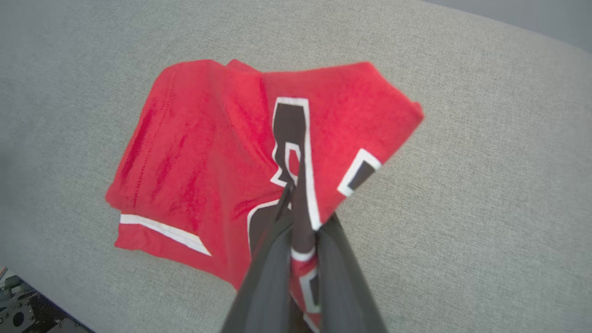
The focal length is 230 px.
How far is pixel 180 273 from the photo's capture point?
20.1cm

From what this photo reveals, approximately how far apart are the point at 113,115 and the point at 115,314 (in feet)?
0.664

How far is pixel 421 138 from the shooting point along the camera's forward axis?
0.708 feet

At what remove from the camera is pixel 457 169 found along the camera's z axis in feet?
0.676

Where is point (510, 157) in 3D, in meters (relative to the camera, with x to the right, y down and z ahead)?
(0.206, -0.007, 0.208)

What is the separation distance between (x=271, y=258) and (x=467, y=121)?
0.247 metres

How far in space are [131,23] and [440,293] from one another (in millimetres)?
454

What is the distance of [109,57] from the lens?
0.887ft

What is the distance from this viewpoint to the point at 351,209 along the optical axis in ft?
0.657

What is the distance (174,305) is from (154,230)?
0.071m

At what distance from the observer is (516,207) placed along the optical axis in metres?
0.195

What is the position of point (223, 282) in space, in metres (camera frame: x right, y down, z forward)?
(-0.063, 0.102, 0.196)

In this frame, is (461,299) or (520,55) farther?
(520,55)

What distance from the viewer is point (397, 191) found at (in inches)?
7.96

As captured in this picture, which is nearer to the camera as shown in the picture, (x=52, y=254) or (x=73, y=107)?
(x=52, y=254)

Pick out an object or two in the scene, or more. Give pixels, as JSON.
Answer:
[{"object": "printed cloth", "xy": [208, 152]}]

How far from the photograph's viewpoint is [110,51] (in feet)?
0.897

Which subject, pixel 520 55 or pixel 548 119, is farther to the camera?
pixel 520 55
